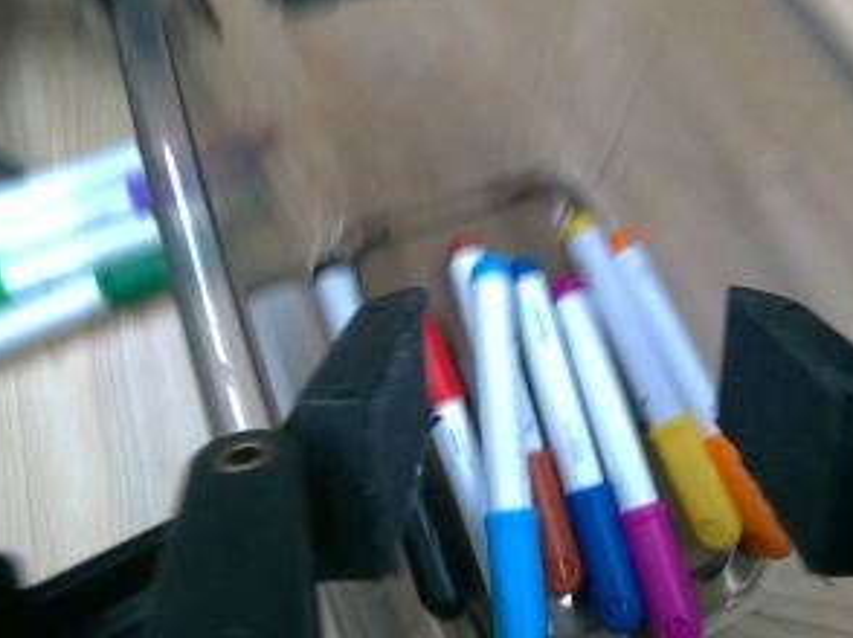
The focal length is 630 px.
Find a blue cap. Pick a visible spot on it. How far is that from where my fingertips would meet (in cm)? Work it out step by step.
Where the fingertips would meet: at (570, 327), depth ≈ 11.2 cm
Blue cap: at (613, 587), depth ≈ 20.6 cm
Ahead = object depth - fingertip depth = 20.6 - 11.2 = 9.4 cm
Right of the fingertips ≈ 2.2 cm
Down from the fingertips ≈ 9.1 cm
Distance = √(ahead² + right² + down²) = √(9.4² + 2.2² + 9.1²) = 13.3 cm
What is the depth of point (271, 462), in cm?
6.5
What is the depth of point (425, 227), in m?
0.269
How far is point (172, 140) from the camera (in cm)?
12.5
